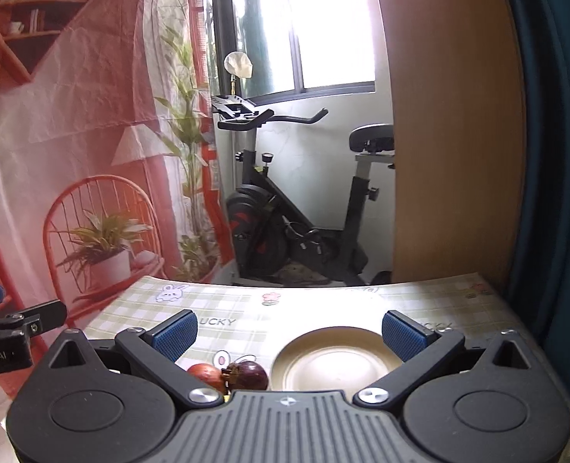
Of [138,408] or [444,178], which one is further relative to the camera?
[444,178]

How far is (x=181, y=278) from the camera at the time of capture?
41.91 inches

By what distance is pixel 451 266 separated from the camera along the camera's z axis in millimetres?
631

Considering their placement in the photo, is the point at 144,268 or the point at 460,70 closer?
the point at 460,70

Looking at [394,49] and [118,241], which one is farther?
[118,241]

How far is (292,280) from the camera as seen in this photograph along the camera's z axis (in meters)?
1.526

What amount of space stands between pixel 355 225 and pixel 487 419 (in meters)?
1.123

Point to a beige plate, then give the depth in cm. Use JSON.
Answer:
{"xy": [335, 360], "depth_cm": 41.6}

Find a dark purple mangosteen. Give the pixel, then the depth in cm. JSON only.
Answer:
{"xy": [250, 375], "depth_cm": 34.7}

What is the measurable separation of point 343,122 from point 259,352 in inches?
45.68

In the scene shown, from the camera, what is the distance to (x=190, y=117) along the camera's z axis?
108.6 centimetres

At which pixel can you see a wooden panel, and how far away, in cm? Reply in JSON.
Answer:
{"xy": [453, 141], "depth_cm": 53.5}

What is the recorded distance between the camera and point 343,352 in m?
0.428

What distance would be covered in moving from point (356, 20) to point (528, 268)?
1.441 meters

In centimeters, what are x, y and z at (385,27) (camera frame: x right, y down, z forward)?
(23.3, -48.0, 52.3)

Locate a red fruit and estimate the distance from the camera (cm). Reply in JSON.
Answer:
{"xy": [205, 373], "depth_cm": 34.7}

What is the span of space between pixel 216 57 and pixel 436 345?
2.062 metres

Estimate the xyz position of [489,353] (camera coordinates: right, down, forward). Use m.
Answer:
(0.059, 0.034, 0.062)

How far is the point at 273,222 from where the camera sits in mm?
1376

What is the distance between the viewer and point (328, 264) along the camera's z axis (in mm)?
1270

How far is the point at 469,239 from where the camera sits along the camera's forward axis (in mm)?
583
